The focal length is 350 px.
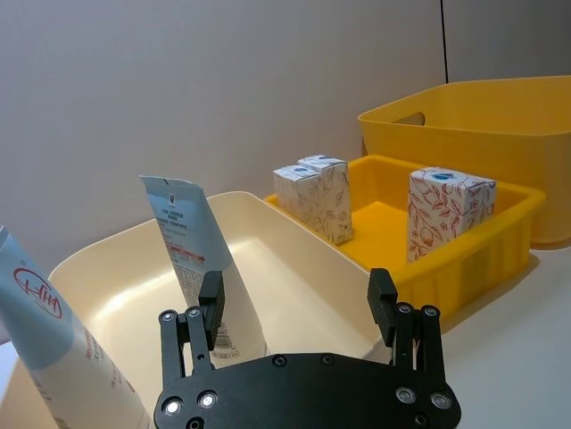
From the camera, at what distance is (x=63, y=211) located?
415 millimetres

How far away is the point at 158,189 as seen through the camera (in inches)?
9.54

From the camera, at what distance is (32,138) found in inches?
15.08

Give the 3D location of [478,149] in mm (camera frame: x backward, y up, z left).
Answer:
(-338, 64, -188)

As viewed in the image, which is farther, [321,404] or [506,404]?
[506,404]

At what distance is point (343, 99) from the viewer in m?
0.51

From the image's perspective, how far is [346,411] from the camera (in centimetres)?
10.5

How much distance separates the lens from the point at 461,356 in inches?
10.15

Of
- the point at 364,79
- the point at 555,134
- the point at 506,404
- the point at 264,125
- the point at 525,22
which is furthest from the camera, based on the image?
the point at 525,22

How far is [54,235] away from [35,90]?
16.4 cm

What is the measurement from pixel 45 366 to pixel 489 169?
1.253ft

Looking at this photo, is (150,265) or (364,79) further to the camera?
(364,79)

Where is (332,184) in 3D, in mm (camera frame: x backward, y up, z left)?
(-396, 35, -54)

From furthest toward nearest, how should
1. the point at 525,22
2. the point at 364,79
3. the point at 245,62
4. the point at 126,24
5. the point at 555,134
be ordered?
1. the point at 525,22
2. the point at 364,79
3. the point at 245,62
4. the point at 126,24
5. the point at 555,134

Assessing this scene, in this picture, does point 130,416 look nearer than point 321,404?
No

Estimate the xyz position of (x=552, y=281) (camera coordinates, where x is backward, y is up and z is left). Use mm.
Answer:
(-300, -56, -232)

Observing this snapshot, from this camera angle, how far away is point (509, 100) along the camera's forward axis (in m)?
0.50

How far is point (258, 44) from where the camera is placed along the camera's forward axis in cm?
44.3

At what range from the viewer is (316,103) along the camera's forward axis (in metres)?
0.50

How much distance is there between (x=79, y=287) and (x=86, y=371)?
0.797 feet

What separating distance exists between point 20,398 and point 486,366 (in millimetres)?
321

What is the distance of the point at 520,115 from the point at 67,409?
0.60 meters

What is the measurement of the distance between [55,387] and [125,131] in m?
0.30
